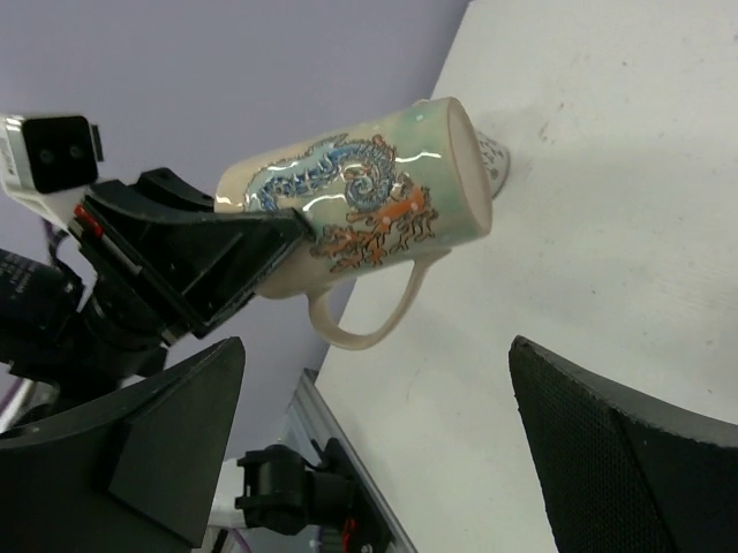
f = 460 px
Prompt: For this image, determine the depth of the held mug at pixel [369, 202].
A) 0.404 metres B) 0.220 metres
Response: B

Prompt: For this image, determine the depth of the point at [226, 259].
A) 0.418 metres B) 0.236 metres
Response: B

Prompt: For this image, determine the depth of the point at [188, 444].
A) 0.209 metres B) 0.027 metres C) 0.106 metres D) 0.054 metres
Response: C

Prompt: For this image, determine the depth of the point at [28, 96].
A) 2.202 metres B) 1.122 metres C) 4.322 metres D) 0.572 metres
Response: D

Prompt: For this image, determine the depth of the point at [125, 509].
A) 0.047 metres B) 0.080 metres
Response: B

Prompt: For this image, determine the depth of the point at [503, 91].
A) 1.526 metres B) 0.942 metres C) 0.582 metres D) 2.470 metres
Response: C

